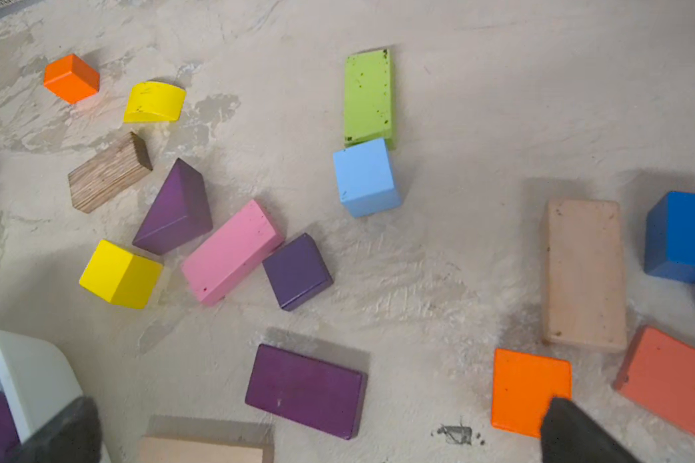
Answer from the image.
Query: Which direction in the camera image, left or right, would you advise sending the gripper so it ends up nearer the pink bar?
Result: left
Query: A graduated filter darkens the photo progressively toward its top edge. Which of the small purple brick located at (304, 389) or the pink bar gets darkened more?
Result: the pink bar
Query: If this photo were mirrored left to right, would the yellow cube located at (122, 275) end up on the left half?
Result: no
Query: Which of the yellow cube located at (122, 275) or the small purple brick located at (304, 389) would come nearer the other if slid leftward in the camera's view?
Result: the small purple brick
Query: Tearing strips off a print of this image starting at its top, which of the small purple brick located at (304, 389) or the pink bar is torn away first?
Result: the pink bar
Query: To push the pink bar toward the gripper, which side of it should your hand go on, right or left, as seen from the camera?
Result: left
